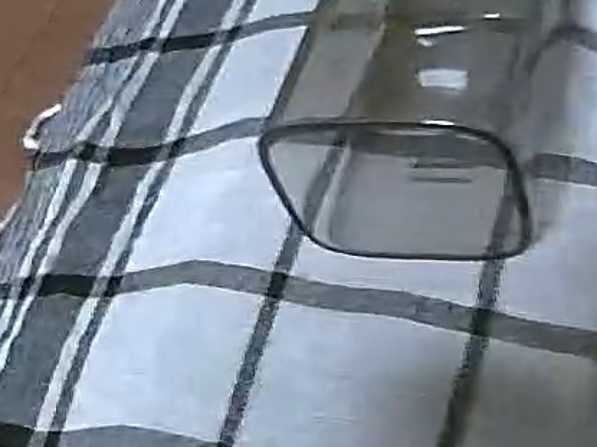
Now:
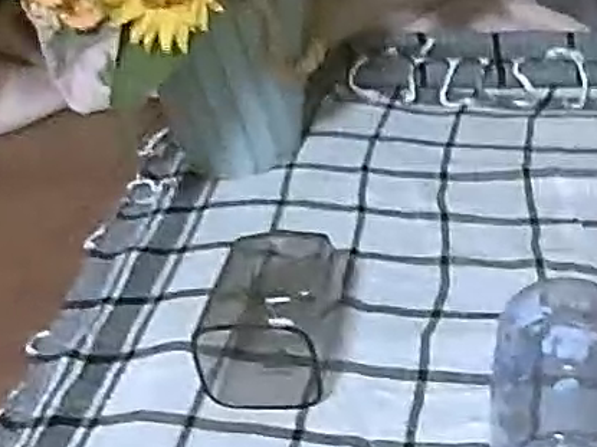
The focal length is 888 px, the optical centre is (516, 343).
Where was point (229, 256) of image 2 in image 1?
out of view
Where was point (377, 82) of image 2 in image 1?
out of view
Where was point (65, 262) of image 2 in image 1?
out of view
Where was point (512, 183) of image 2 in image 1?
out of view
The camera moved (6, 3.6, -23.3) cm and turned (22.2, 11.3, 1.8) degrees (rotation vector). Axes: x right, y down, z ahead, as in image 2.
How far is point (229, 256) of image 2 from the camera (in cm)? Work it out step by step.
Same point in image 1: out of view, so can't triangulate
Depth: about 55.1 cm
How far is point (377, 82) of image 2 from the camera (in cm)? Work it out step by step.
Same point in image 1: out of view, so can't triangulate
Depth: about 71.9 cm
